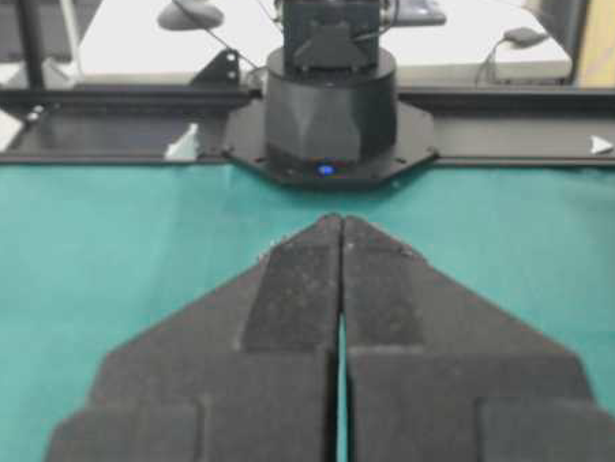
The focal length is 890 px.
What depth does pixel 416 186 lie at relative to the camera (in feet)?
2.61

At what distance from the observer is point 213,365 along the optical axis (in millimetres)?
93

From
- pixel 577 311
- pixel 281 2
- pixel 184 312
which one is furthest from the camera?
pixel 281 2

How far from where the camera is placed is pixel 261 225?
0.74 m

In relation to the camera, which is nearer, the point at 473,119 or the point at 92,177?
the point at 92,177

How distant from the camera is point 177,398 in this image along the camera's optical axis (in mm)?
86

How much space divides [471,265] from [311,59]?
0.728 ft

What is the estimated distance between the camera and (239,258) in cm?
69.4

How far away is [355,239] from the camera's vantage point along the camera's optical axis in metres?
0.14

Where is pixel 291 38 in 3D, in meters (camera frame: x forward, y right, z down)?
(0.746, -0.014, -0.162)

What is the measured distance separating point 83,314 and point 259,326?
55.3cm

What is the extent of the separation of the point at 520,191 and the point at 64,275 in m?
0.40

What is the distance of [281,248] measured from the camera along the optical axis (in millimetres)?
132

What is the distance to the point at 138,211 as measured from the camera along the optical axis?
75.6 cm

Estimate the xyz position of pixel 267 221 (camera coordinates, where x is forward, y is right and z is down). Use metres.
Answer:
(0.741, -0.033, -0.008)

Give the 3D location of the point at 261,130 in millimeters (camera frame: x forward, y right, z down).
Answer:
(859, -45, -98)

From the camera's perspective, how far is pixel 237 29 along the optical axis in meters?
1.16

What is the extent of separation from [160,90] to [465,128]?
12.79 inches

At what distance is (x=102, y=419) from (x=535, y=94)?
0.92 meters

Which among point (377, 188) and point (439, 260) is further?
point (377, 188)

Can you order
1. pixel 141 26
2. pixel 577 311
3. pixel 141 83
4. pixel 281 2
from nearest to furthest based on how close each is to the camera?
pixel 577 311 → pixel 281 2 → pixel 141 83 → pixel 141 26

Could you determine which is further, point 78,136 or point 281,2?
point 78,136

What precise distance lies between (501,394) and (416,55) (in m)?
1.04
